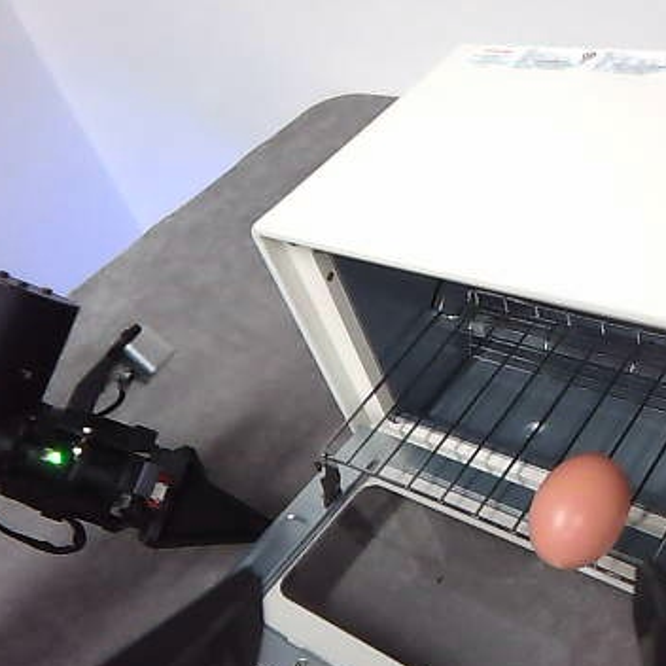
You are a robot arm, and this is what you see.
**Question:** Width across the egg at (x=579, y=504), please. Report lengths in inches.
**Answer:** 1.7 inches

